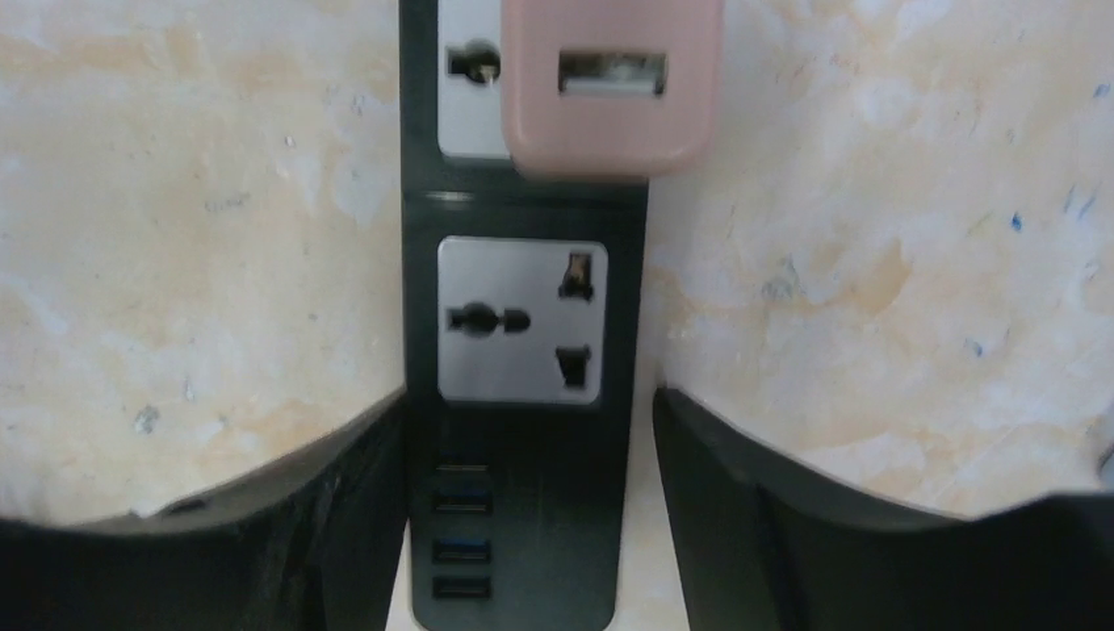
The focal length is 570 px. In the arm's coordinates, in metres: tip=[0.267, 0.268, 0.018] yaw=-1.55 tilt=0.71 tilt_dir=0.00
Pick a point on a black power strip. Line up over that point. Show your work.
Black power strip: at (523, 395)
Spot straight below the gripper: (542, 397)
Error right in the picture ≈ -0.004 m
Error up in the picture ≈ 0.009 m
Picture right, in the arm's axes = (cos(yaw), sin(yaw)) = (cos(-1.55), sin(-1.55)) = (0.021, -1.000)
Picture up, in the arm's axes = (-sin(yaw), cos(yaw)) = (1.000, 0.021)
Move = error right × picture right + error up × picture up = -0.004 × (0.021, -1.000) + 0.009 × (1.000, 0.021) = (0.009, 0.004) m
New position = tip + move = (0.267, 0.268) + (0.009, 0.004) = (0.276, 0.272) m
Length of the move = √(0.009² + 0.004²) = 0.010 m
Lined up to begin with (within 0.02 m)? 0.010 < 0.02, so yes
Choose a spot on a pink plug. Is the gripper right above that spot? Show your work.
Pink plug: at (611, 82)
Spot straight below the gripper: (542, 397)
Error right in the picture ≈ 0.008 m
Error up in the picture ≈ 0.062 m
Picture right, in the arm's axes = (cos(yaw), sin(yaw)) = (cos(-1.55), sin(-1.55)) = (0.021, -1.000)
Picture up, in the arm's axes = (-sin(yaw), cos(yaw)) = (1.000, 0.021)
Move = error right × picture right + error up × picture up = 0.008 × (0.021, -1.000) + 0.062 × (1.000, 0.021) = (0.062, -0.007) m
New position = tip + move = (0.267, 0.268) + (0.062, -0.007) = (0.329, 0.261) m
Length of the move = √(0.062² + (-0.007)²) = 0.062 m
Lined up (within 0.02 m)? 0.062 ≥ 0.02, so no
